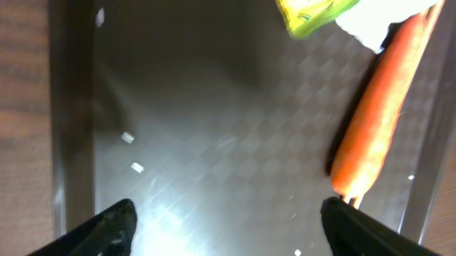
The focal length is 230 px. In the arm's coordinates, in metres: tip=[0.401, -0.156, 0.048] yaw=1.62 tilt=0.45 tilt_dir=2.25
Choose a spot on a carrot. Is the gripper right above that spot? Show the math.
Carrot: at (366, 141)
Spot straight below the gripper: (197, 167)
Offset right in the image ≈ 0.115 m
Offset up in the image ≈ 0.012 m
Image right, in the arm's axes = (cos(yaw), sin(yaw)) = (cos(1.62), sin(1.62)) = (-0.049, 0.999)
Image up, in the arm's axes = (-sin(yaw), cos(yaw)) = (-0.999, -0.049)
Move = offset right × image right + offset up × image up = 0.115 × (-0.049, 0.999) + 0.012 × (-0.999, -0.049) = (-0.018, 0.114) m
Goal = tip + move = (0.401, -0.156) + (-0.018, 0.114) = (0.383, -0.042) m
Length of the move = √((-0.018)² + 0.114²) = 0.115 m
Lined up (within 0.02 m)? 0.115 ≥ 0.02, so no
